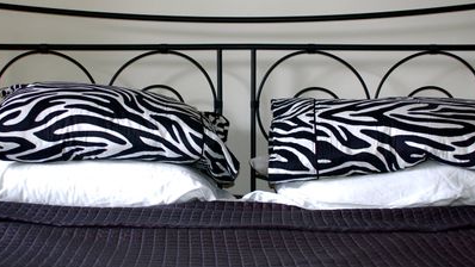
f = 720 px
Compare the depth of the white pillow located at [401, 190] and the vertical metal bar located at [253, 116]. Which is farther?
The vertical metal bar

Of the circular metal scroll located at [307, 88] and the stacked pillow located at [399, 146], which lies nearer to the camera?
The stacked pillow

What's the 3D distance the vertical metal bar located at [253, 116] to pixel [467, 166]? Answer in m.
Approx. 0.63 meters

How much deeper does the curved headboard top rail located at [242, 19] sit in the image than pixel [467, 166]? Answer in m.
Approx. 0.47 meters

